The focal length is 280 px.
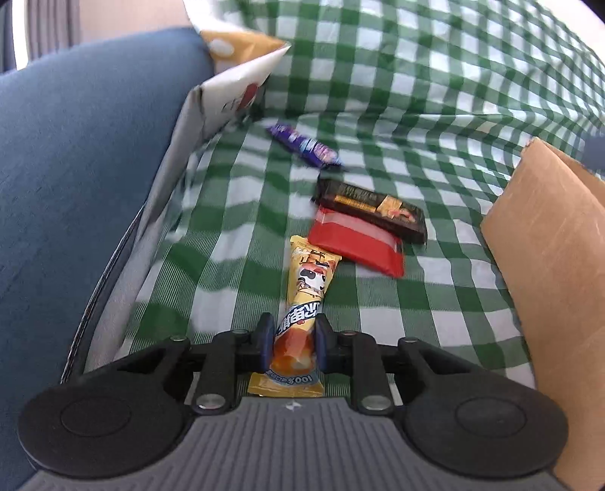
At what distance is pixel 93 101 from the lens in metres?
0.114

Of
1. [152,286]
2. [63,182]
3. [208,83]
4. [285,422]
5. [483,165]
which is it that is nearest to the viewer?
[285,422]

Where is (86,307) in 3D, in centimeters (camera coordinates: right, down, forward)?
(-11.6, 3.1, 12.3)

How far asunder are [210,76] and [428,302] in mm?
334

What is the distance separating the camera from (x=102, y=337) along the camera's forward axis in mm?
127

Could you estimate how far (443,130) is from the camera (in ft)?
1.261

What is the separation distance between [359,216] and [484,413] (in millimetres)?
202

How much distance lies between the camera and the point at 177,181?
23.9 centimetres

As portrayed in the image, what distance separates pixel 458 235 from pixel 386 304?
13.6cm

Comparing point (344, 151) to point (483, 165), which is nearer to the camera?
point (344, 151)

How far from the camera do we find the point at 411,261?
22.7cm

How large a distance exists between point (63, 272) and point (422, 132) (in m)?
0.475

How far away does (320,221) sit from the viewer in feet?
0.745

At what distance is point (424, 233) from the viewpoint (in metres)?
0.232

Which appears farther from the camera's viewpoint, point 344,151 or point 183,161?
point 344,151

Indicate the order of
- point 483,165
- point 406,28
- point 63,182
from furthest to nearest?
point 483,165 → point 406,28 → point 63,182

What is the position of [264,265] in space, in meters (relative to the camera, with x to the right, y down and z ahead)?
(-0.022, 0.009, 0.197)

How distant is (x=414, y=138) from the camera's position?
0.401m

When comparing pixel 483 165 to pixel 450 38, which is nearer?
pixel 450 38

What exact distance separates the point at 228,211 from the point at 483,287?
0.241 meters

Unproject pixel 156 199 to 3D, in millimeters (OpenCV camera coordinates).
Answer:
(-109, -42, 200)

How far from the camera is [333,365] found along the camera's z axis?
3.75 inches

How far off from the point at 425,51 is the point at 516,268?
1.084ft
